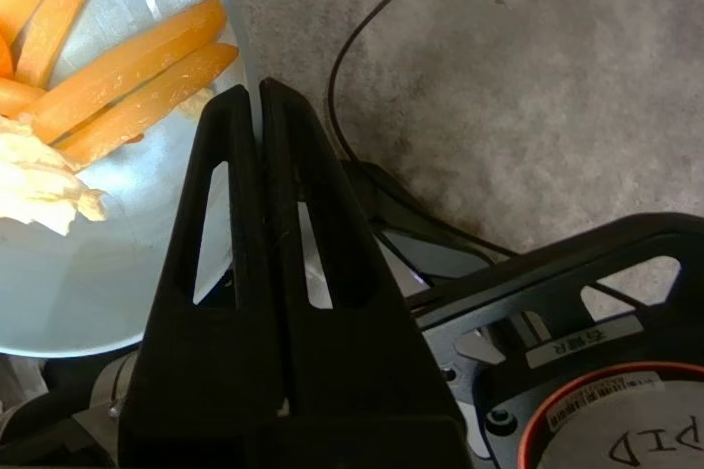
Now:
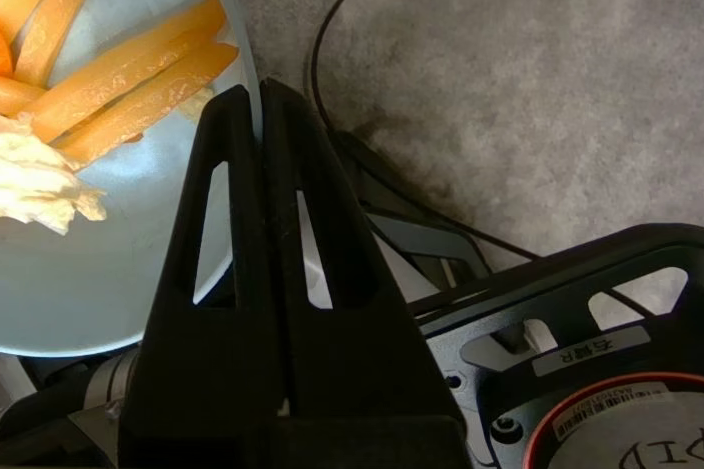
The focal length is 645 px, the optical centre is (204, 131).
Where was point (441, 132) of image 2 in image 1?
[469, 167]
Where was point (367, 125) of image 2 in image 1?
[394, 158]
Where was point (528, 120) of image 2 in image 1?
[559, 156]
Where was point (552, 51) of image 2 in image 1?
[580, 85]
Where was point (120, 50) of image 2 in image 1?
moved
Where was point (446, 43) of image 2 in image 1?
[471, 76]
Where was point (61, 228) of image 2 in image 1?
moved
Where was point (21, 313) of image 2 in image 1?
moved
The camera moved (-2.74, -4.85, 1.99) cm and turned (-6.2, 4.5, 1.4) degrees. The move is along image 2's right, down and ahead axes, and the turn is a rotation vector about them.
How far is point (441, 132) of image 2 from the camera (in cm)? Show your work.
Same point in image 1: (469, 167)
Lens distortion: small
Without the rotation = (469, 167) rotated by (6.2, -4.5, -1.4) degrees = (412, 91)
Shift in y = 91 - 132 = -41 px
Pixels from centre = 91 - 131 = -40 px
Depth = (focal length * move down - pixels from centre * move ahead) / shift = (645 * (-4.85) - (-40) * 1.99) / (-41) = (-3128.25 - (-79.6)) / (-41) = -3048.65 / (-41) = 74.4 cm
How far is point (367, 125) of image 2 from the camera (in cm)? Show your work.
Same point in image 1: (394, 158)
Lens distortion: small
Without the rotation = (394, 158) rotated by (6.2, -4.5, -1.4) degrees = (340, 84)
Shift in y = 84 - 125 = -41 px
Pixels from centre = 84 - 131 = -47 px
Depth = (focal length * move down - pixels from centre * move ahead) / shift = (645 * (-4.85) - (-47) * 1.99) / (-41) = (-3128.25 - (-93.53)) / (-41) = -3034.72 / (-41) = 74.0 cm
